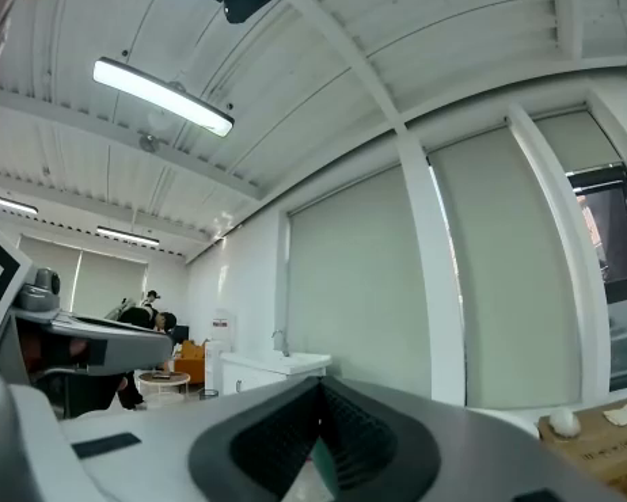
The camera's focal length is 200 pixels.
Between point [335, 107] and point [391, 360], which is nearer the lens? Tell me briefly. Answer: Point [391, 360] is closer to the camera.
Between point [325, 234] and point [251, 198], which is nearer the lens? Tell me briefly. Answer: Point [325, 234] is closer to the camera.
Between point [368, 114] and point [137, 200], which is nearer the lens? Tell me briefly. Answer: Point [368, 114] is closer to the camera.
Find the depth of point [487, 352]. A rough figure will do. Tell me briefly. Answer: Somewhere near 1.0 metres.
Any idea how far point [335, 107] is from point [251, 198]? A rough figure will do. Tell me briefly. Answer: About 1.5 metres.
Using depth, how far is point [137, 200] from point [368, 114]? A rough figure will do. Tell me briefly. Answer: That's roughly 3.6 metres.
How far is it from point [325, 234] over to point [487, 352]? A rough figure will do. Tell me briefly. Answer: It's about 1.8 metres.
